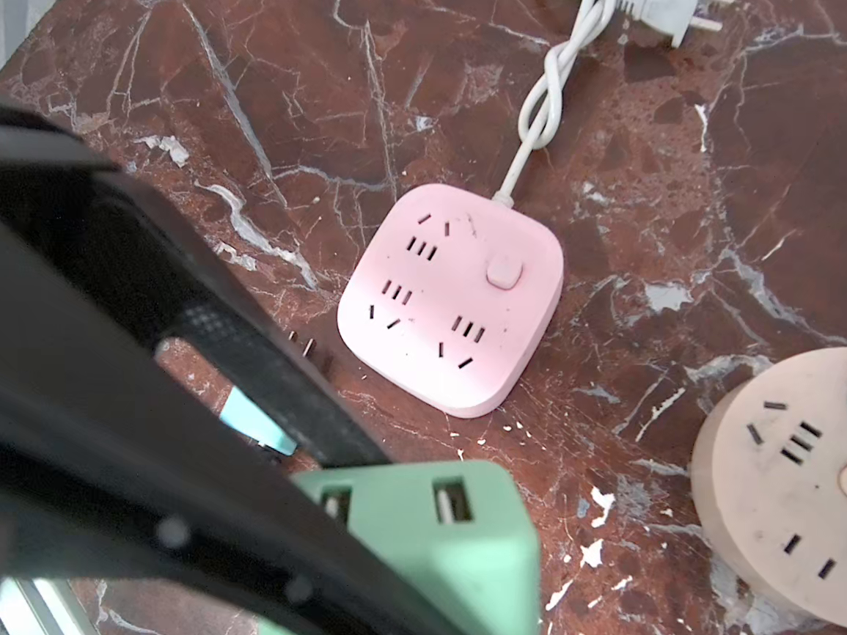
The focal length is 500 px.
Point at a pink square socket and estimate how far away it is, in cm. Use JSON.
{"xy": [452, 289], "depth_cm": 24.6}
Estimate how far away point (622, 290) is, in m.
0.254
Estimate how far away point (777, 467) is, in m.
0.195
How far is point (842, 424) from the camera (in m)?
0.192
